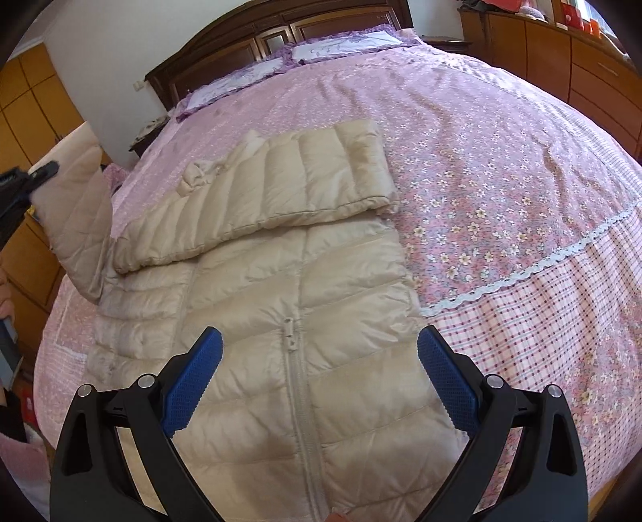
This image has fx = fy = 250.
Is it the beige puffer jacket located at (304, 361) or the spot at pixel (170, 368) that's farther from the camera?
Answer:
The farther one is the beige puffer jacket located at (304, 361).
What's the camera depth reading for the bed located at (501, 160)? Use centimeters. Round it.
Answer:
It's about 24 cm away.
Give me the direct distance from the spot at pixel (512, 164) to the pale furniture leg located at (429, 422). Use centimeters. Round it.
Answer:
I don't see a pale furniture leg.
